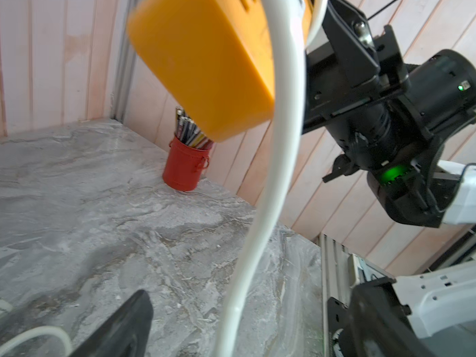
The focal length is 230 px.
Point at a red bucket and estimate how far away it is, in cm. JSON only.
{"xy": [186, 163], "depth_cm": 52.5}
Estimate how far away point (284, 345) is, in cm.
36.7
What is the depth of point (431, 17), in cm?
47.9
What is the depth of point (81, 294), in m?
0.30
